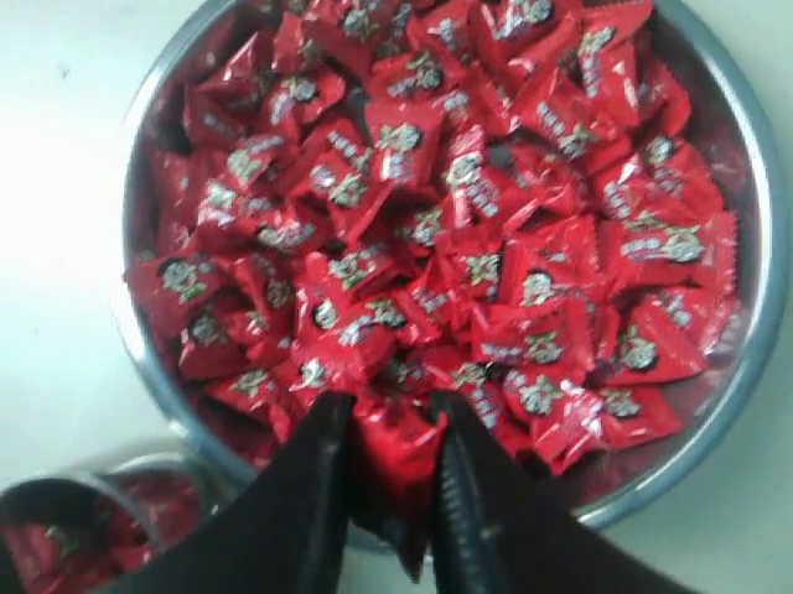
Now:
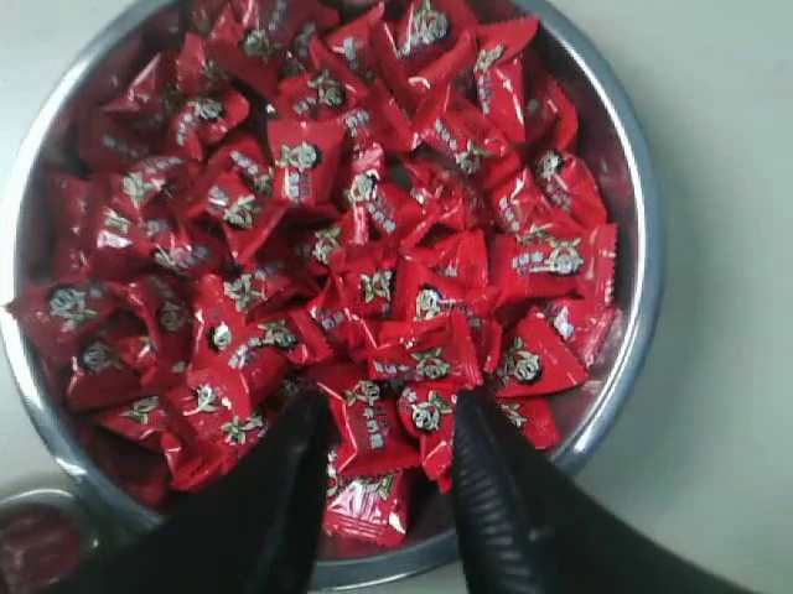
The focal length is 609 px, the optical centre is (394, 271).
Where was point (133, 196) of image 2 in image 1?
[238, 174]
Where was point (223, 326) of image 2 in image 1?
[327, 304]
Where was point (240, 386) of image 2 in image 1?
[352, 363]
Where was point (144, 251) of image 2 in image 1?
[249, 229]
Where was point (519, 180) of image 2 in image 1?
[629, 165]
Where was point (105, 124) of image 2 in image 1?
[206, 103]
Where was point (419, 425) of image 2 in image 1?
[529, 408]
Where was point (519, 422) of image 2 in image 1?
[634, 410]
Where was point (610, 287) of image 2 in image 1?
[731, 276]
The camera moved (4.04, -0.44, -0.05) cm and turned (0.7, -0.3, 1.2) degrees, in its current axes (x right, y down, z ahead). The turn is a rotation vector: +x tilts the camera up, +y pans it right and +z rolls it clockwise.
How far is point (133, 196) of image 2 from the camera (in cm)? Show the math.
In image 1: (238, 174)
Lens distortion: small
Without the rotation = (238, 174) rotated by (-0.7, 0.3, -1.2) degrees = (240, 185)
Disparity in x = 240 - 133 = 107 px
Pixels from centre = 240 - 394 = -154 px
Depth = (focal length · move right - pixels from centre · move ahead) / disparity = (609 · 4.04 - (-154) · (-0.05)) / 107 = (2460.36 - 7.7) / 107 = 2452.66 / 107 = 22.9 cm
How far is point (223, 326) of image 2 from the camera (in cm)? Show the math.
In image 1: (327, 304)
Lens distortion: small
Without the rotation = (327, 304) rotated by (-0.7, 0.3, -1.2) degrees = (331, 313)
Disparity in x = 331 - 223 = 108 px
Pixels from centre = 331 - 394 = -63 px
Depth = (focal length · move right - pixels from centre · move ahead) / disparity = (609 · 4.04 - (-63) · (-0.05)) / 108 = (2460.36 - 3.15) / 108 = 2457.21 / 108 = 22.8 cm
